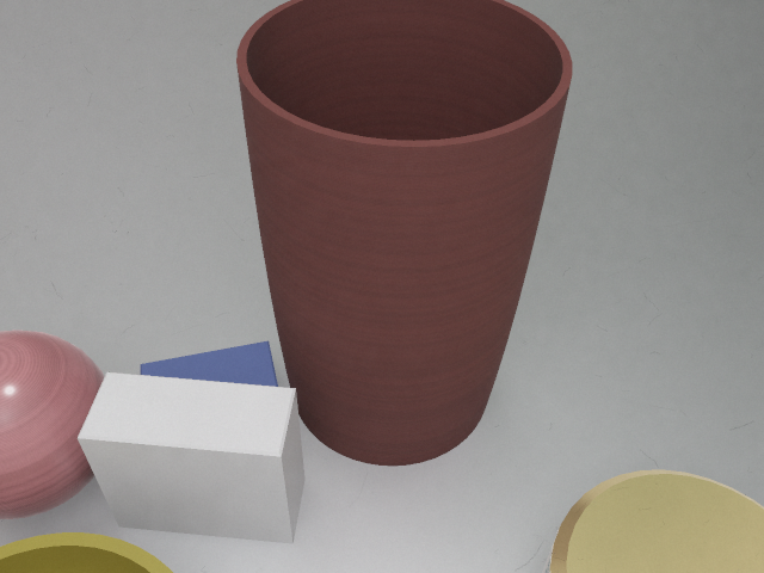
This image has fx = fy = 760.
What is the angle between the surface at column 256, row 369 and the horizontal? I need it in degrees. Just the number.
0

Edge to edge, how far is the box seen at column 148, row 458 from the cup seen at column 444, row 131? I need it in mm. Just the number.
13

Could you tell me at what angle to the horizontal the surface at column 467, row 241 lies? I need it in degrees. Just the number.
89

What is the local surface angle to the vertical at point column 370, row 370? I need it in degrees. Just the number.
3

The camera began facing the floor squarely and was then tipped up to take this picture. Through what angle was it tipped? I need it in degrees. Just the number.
45

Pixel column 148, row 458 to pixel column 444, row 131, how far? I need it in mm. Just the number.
152

